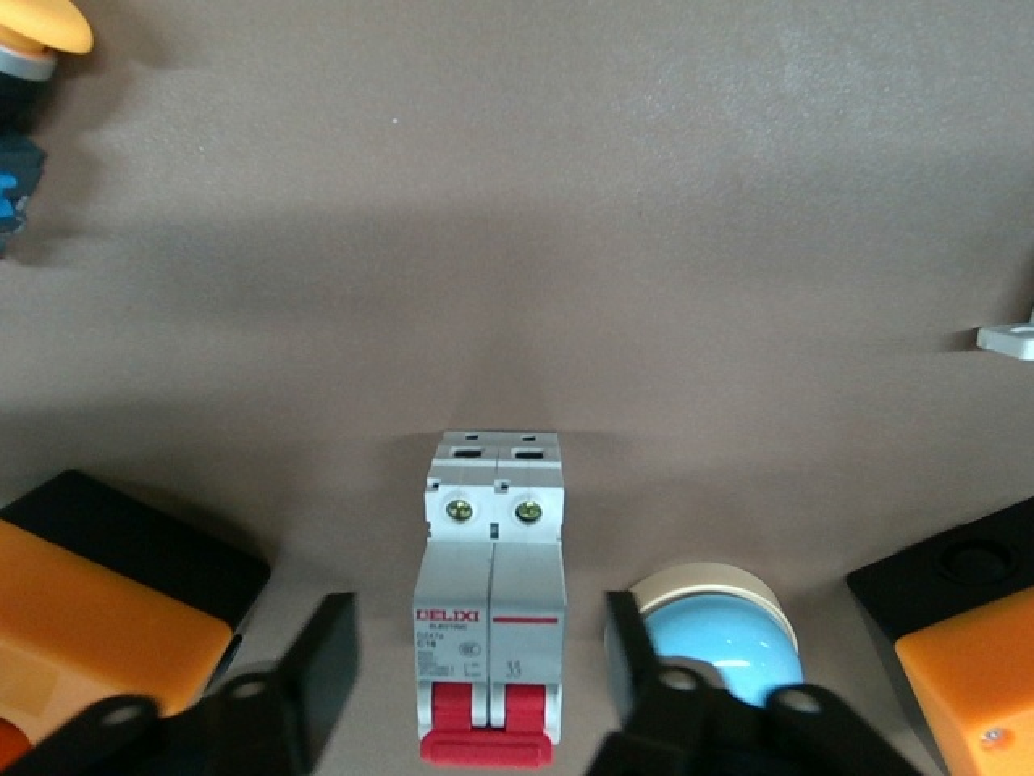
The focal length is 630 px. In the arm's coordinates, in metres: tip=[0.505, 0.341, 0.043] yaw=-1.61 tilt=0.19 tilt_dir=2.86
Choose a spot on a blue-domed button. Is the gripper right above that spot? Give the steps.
Blue-domed button: pixel (711, 629)
Going straight down, the gripper lands at: (479, 618)
Offset right in the image ≈ 0.067 m
Offset up in the image ≈ -0.020 m
Image right, in the arm's axes = (cos(yaw), sin(yaw)) = (cos(-1.61), sin(-1.61)) = (-0.039, -0.999)
Image up, in the arm's axes = (-sin(yaw), cos(yaw)) = (0.999, -0.039)
Move = offset right × image right + offset up × image up = 0.067 × (-0.039, -0.999) + (-0.020) × (0.999, -0.039) = (-0.023, -0.066) m
Goal = tip + move = (0.505, 0.341) + (-0.023, -0.066) = (0.482, 0.275) m
Distance to move = √((-0.023)² + (-0.066)²) = 0.070 m
Lined up (within 0.02 m)? 0.070 ≥ 0.02, so no
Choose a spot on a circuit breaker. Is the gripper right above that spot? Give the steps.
Circuit breaker: pixel (490, 613)
Going straight down, the gripper lands at: (479, 618)
Offset right in the image ≈ 0.004 m
Offset up in the image ≈ 0.013 m
Image right, in the arm's axes = (cos(yaw), sin(yaw)) = (cos(-1.61), sin(-1.61)) = (-0.039, -0.999)
Image up, in the arm's axes = (-sin(yaw), cos(yaw)) = (0.999, -0.039)
Move = offset right × image right + offset up × image up = 0.004 × (-0.039, -0.999) + 0.013 × (0.999, -0.039) = (0.013, -0.005) m
Goal = tip + move = (0.505, 0.341) + (0.013, -0.005) = (0.518, 0.336) m
Distance to move = √(0.013² + (-0.005)²) = 0.014 m
Lined up (within 0.02 m)? 0.014 < 0.02, so yes
